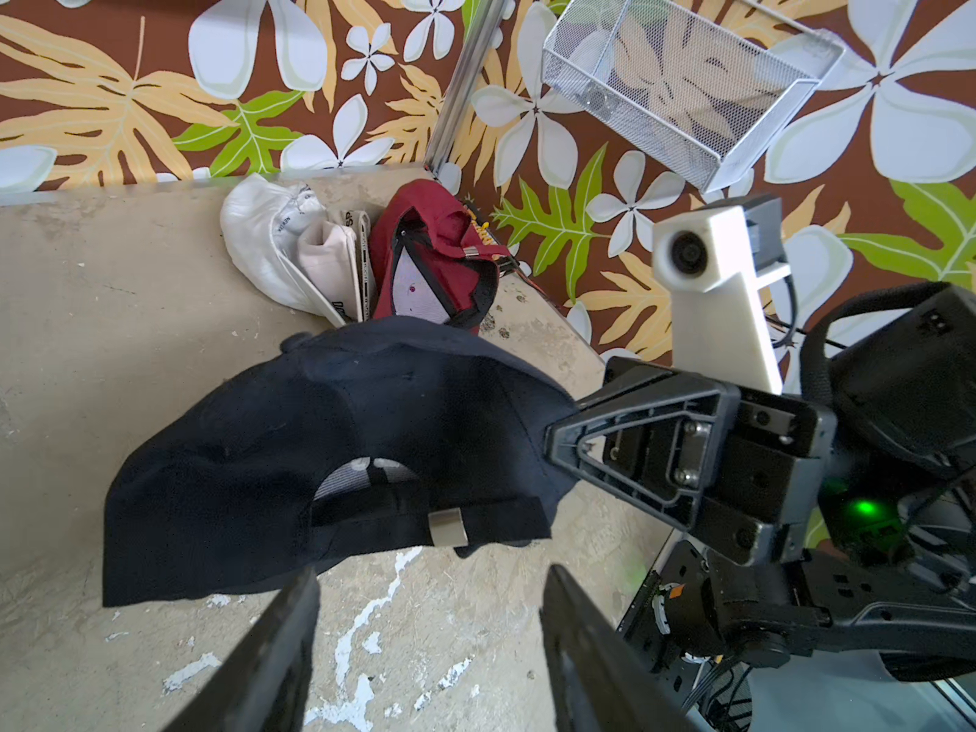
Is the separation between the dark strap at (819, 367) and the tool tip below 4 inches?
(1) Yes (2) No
2

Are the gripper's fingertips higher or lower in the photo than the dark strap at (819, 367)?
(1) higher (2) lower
2

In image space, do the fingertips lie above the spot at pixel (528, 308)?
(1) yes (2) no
2

